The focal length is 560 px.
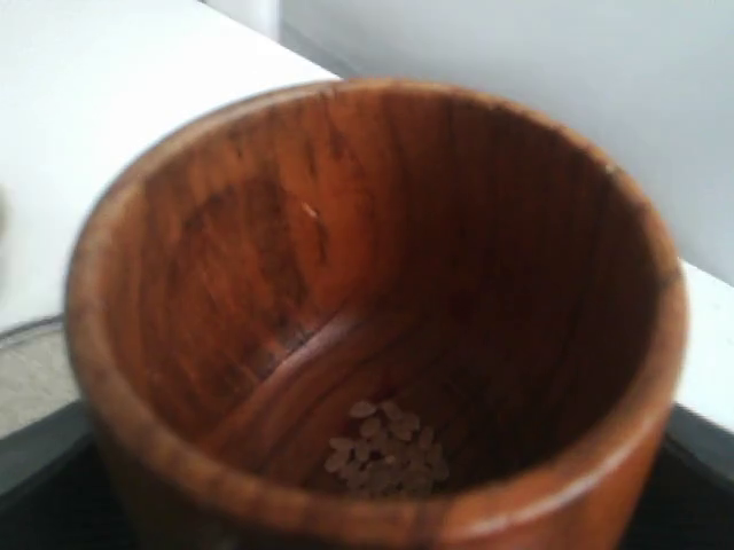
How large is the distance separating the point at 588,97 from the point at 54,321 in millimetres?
420

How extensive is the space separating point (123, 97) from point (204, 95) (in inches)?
2.59

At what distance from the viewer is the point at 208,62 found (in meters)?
0.526

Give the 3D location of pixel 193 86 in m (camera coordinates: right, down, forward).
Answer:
(-0.152, -0.146, 0.501)

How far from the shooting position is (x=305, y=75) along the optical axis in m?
0.534

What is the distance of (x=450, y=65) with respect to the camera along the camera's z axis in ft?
1.719

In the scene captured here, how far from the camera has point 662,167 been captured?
1.512 ft

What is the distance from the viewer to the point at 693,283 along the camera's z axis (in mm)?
443

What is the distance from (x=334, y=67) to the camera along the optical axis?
573 millimetres

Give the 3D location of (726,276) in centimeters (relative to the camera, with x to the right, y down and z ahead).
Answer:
(28.8, 2.0, 45.6)

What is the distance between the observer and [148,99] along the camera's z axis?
0.483 meters

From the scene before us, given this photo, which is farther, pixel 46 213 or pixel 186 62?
pixel 186 62

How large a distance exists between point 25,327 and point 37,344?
1.9 cm

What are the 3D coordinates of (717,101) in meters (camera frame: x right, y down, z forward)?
(0.252, -0.108, 0.409)

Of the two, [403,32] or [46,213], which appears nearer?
[46,213]

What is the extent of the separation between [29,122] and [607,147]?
0.466 meters

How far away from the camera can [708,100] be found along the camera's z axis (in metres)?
0.412

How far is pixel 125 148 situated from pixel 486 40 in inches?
12.23

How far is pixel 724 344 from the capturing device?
0.406 meters

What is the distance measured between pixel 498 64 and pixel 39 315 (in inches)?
15.75
